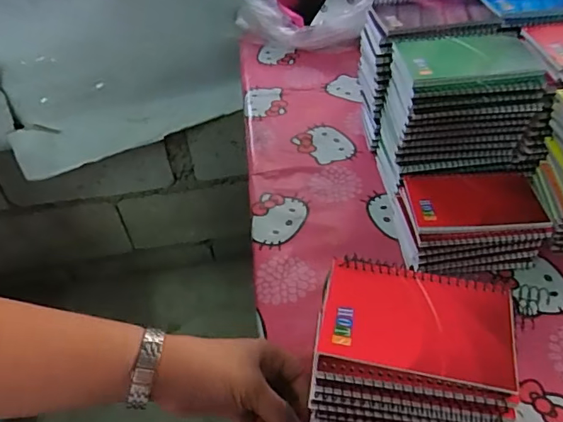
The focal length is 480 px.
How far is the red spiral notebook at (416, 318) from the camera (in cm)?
34.7
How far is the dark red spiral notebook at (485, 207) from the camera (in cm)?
50.9
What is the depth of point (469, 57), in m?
0.494
